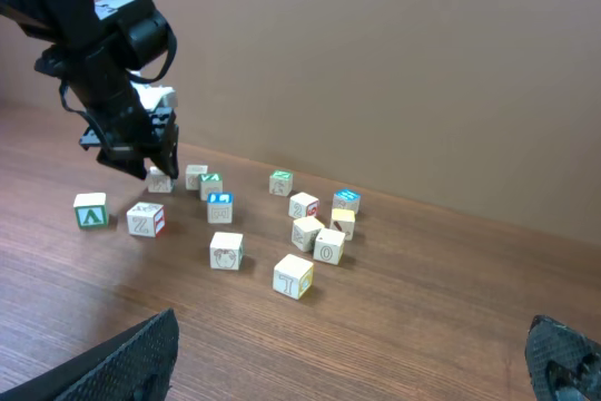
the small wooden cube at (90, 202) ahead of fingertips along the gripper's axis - 30.6 cm
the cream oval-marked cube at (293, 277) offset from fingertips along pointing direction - 21.9 cm
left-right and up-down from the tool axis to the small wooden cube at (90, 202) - 30.9 cm left / 10.6 cm down
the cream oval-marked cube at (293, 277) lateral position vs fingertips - 6.0 cm left
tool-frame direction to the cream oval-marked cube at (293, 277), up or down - down
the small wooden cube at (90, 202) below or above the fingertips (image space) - above
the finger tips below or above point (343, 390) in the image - above
